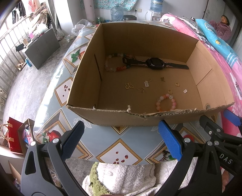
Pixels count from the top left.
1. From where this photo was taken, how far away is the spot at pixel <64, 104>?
20.3 cm.
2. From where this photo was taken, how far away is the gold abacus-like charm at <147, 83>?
23.0 cm.
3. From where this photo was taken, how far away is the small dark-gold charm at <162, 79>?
23.7 cm.
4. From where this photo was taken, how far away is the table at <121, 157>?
15.8 cm.
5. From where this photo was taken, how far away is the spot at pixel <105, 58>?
26.3 cm.
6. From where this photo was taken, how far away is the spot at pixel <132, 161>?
15.4 cm.
